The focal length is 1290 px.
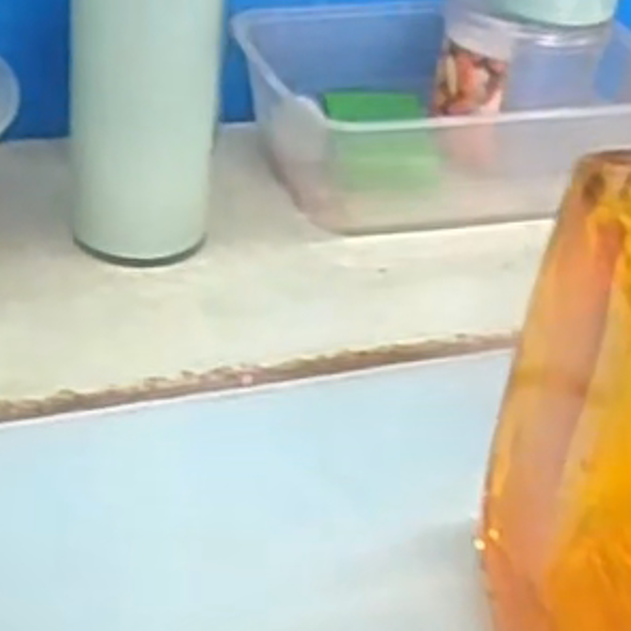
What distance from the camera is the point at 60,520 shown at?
2.083 ft

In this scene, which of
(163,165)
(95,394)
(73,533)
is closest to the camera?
(95,394)

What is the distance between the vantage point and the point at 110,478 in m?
0.642

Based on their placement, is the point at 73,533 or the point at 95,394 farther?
the point at 73,533

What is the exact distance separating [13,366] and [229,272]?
11.8 centimetres

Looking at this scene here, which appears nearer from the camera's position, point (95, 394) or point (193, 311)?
point (95, 394)

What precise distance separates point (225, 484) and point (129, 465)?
49 millimetres

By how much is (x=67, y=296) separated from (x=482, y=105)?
9.27 inches

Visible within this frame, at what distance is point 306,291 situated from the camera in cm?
57.9

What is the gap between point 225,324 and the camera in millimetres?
551

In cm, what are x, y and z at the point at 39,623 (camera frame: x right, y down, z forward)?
(-13.5, 15.1, 62.8)

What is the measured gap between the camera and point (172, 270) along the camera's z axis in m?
0.579

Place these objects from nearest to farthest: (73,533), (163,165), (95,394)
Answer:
(95,394) < (163,165) < (73,533)

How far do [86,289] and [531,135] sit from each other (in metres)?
0.238

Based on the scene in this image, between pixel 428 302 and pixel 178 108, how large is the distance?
0.141 m

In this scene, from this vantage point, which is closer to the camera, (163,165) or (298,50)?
(163,165)

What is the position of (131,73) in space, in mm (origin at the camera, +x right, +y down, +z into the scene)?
(-75, -99, 523)

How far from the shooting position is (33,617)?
0.627 m

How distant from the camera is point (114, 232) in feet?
1.860

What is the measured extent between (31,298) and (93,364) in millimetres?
51

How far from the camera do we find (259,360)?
528 millimetres

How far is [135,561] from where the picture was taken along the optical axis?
642 mm

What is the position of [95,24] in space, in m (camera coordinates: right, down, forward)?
(-0.090, -0.119, 0.521)
